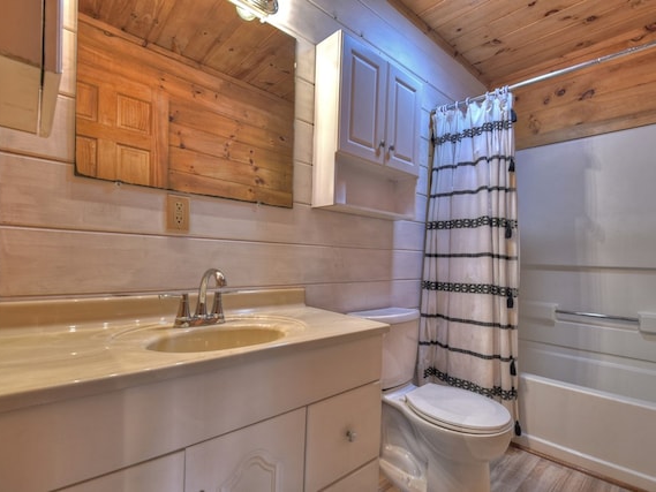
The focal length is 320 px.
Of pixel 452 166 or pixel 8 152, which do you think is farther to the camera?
pixel 452 166

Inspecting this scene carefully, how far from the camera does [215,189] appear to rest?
116 centimetres

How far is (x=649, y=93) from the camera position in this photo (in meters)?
1.84

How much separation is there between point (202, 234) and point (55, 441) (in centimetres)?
69

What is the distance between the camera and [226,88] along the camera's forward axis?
1.20 metres

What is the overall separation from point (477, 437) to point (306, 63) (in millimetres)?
1628

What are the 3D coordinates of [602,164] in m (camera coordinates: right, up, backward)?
(1.76, 0.53, -2.01)

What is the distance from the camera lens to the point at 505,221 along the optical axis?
1.64 m

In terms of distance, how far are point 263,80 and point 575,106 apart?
2088 millimetres

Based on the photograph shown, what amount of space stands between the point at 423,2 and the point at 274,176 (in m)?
1.39

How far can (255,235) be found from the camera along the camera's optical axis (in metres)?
1.26

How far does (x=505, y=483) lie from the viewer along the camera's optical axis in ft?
4.91

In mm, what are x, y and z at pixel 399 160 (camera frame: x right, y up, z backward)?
(358, 424, -1598)

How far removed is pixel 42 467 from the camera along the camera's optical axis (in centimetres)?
53

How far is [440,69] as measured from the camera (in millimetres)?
2070

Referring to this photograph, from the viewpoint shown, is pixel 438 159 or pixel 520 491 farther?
pixel 438 159

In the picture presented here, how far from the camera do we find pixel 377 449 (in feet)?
3.46

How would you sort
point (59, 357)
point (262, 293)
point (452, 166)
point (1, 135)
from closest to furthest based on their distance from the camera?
point (59, 357)
point (1, 135)
point (262, 293)
point (452, 166)

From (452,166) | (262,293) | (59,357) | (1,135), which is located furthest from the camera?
(452,166)

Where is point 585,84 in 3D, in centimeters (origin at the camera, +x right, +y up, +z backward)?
(168, 105, -204)

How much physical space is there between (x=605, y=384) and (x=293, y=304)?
2.08 m

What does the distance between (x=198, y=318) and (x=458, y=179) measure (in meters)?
1.52

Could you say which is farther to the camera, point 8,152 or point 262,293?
point 262,293
